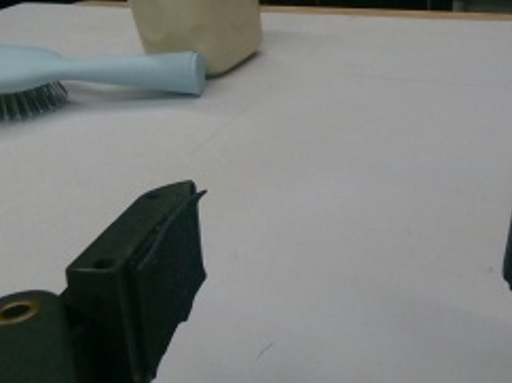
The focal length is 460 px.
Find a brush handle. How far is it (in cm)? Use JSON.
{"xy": [172, 70], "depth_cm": 31.9}
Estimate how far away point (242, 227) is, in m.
0.212
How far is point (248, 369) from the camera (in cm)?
15.2
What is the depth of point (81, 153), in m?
0.283
